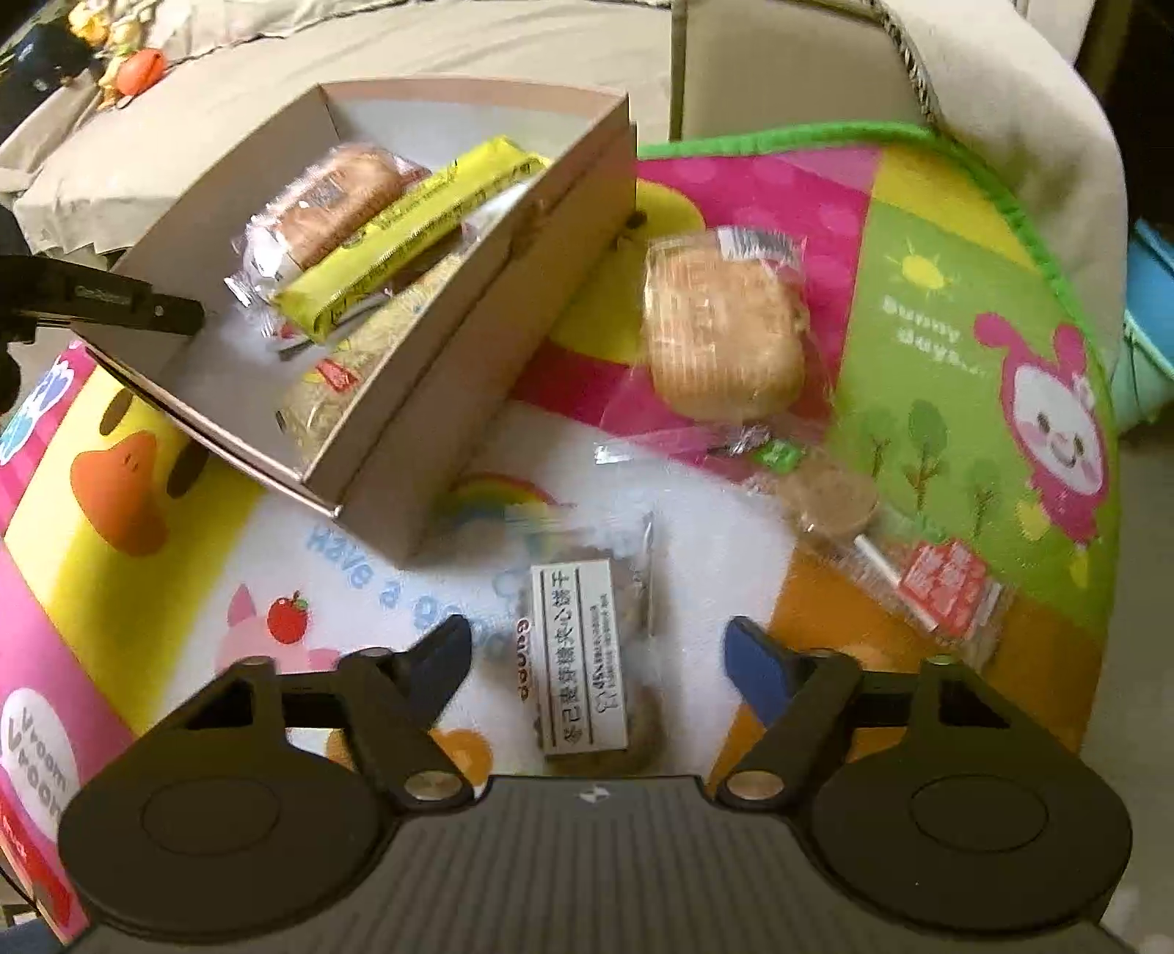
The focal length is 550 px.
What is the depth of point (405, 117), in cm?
24.2
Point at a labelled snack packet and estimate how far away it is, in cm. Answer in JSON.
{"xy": [588, 667], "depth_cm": 15.9}
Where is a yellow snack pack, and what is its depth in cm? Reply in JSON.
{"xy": [417, 220], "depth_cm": 19.9}
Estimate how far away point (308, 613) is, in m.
0.17
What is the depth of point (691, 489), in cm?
18.7
